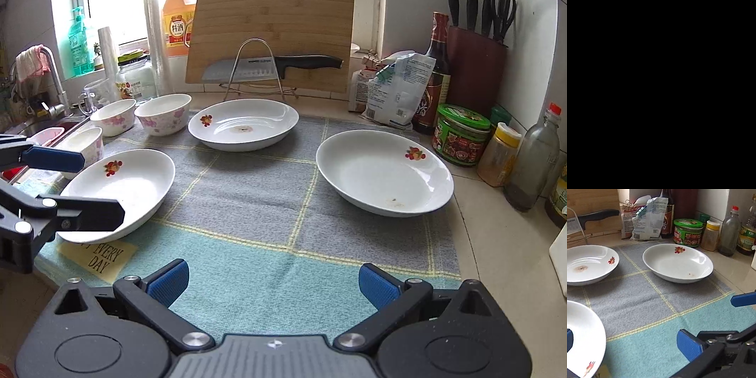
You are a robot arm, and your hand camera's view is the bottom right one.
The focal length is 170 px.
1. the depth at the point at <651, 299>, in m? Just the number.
0.354
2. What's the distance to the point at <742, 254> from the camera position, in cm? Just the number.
62.7
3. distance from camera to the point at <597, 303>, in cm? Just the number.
32.3
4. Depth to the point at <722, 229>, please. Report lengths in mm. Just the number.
563
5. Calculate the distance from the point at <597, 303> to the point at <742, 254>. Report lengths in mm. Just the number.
563
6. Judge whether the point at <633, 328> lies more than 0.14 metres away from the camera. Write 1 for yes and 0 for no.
1
